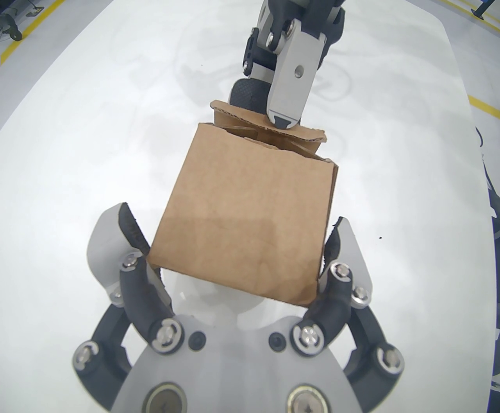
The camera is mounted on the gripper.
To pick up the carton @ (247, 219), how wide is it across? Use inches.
3.2 inches.

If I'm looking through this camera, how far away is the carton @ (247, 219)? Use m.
0.090 metres.

